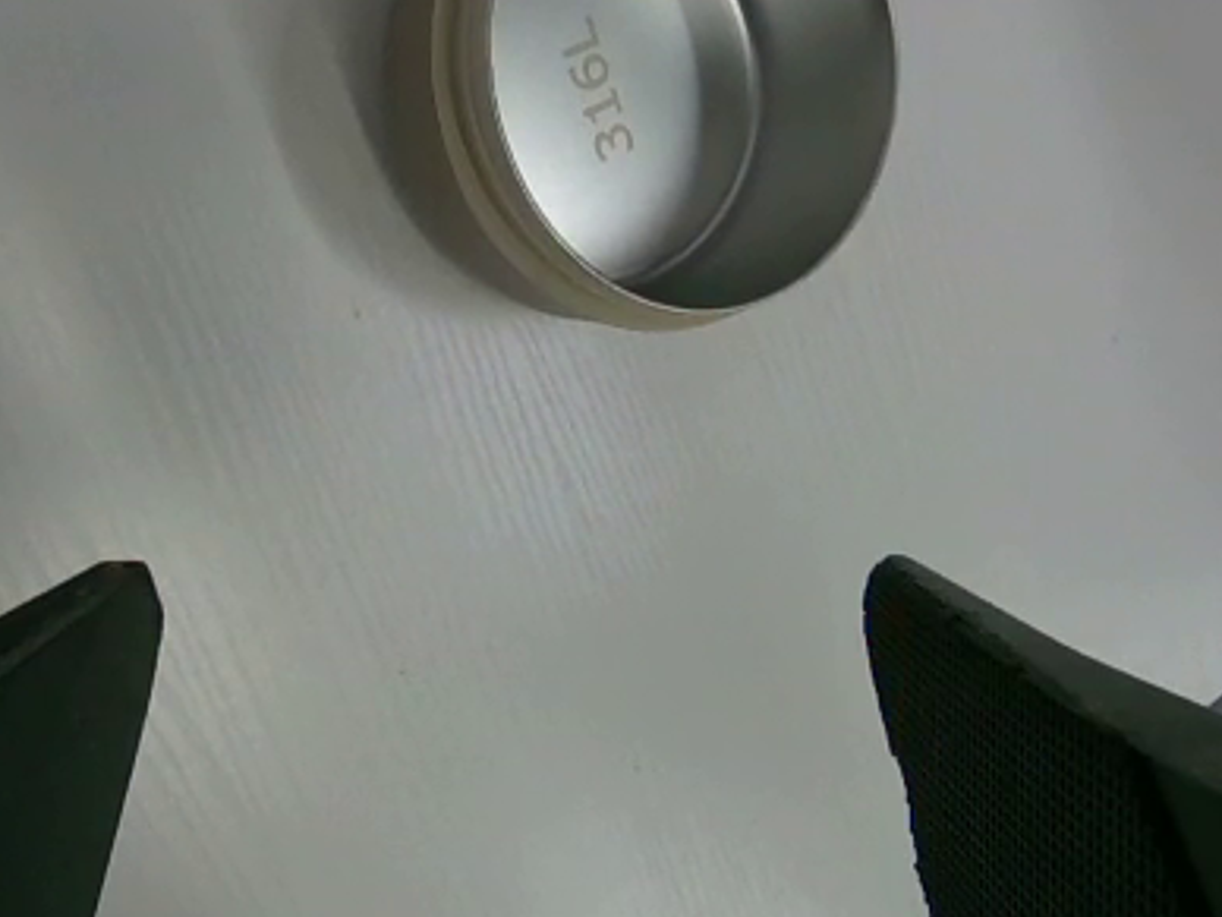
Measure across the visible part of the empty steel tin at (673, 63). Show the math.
Actual size ≈ 11.9 cm
Edge pixels: (392, 63), (896, 63)
Size in pixels = 896 - 392 = 504 px
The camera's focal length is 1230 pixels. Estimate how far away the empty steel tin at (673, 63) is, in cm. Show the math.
Distance = focal length · actual size / size in pixels = 1230 · 11.9 / 504 = 29.0 cm
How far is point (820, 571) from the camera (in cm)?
36.7
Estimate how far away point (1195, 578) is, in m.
0.449
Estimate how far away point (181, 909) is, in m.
0.291
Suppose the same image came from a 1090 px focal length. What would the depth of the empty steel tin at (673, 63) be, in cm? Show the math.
Distance = focal length · actual size / size in pixels = 1090 · 11.9 / 504 = 25.7 cm
